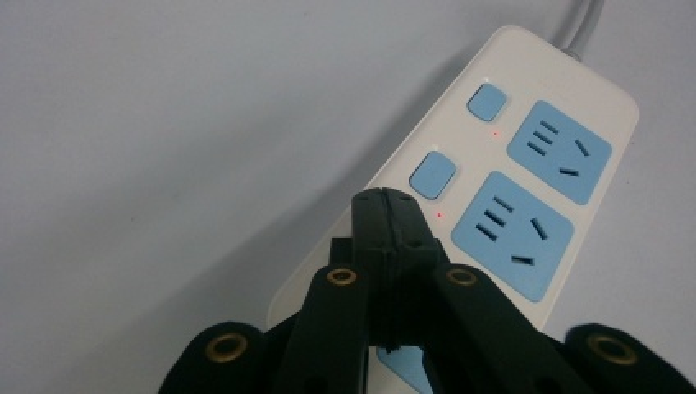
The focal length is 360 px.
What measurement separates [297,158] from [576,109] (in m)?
0.117

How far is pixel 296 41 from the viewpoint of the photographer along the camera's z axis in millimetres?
175

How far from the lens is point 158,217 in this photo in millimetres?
135

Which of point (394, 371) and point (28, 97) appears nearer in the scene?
point (394, 371)

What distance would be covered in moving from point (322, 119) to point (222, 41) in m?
0.063

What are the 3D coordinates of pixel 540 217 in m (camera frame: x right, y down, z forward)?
(0.067, 0.007, 0.123)

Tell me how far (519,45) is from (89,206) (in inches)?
7.32

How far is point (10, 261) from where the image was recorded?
123mm

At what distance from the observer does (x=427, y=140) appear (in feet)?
0.421

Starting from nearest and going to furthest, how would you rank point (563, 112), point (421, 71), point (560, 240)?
point (560, 240)
point (563, 112)
point (421, 71)

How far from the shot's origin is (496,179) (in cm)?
12.6

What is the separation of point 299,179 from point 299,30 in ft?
0.269

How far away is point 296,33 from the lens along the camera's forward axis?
17.7cm

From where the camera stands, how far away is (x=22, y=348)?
115 millimetres

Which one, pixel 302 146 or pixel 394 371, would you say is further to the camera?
pixel 302 146

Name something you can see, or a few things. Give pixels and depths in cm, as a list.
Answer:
- strip [460, 135]: 13.1 cm
- blue switch button [432, 174]: 12.3 cm

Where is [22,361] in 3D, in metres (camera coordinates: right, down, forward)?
(-0.104, 0.053, 0.113)

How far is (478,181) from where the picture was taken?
0.408 feet
